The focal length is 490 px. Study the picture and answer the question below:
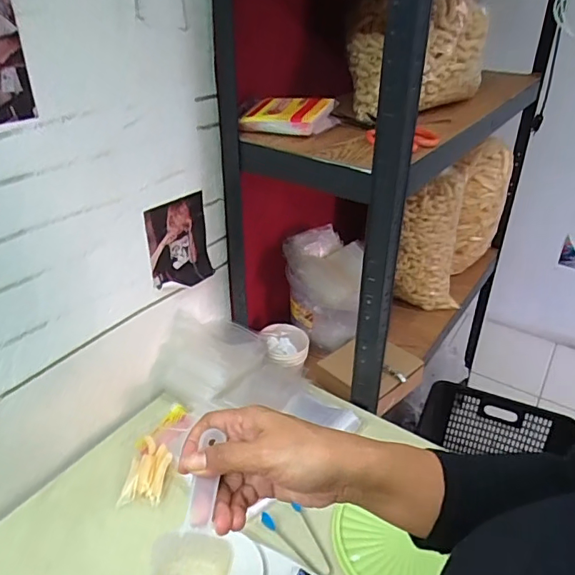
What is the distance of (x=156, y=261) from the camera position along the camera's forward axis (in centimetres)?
76.7

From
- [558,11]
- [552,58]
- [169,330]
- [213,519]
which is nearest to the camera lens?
[213,519]

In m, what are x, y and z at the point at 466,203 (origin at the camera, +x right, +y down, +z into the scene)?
(0.451, -0.210, 1.220)

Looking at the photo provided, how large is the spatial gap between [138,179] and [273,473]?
1.632ft

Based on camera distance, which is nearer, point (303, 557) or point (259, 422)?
point (259, 422)

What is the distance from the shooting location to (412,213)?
107.7cm

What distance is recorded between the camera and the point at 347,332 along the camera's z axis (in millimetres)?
1072

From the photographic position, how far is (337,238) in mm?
1037

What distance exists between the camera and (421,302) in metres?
1.210

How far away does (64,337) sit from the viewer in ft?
2.281

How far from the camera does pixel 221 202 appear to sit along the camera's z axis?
2.743ft

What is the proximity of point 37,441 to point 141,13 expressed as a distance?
0.584m

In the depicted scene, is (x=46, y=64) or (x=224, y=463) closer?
(x=224, y=463)

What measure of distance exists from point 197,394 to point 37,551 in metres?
0.296

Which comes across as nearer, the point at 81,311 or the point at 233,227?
the point at 81,311

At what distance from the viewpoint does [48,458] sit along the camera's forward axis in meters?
0.736

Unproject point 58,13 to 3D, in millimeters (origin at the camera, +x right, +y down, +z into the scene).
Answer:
(-250, -298, 543)

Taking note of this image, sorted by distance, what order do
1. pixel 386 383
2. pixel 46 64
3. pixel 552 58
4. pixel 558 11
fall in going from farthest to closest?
1. pixel 552 58
2. pixel 558 11
3. pixel 386 383
4. pixel 46 64

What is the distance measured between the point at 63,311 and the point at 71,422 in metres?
0.186

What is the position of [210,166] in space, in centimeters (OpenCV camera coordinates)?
(-12.2, -19.3, 78.3)

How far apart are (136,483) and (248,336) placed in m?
0.306

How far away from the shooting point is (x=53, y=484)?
0.725 m

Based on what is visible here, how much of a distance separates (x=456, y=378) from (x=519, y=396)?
0.485 m
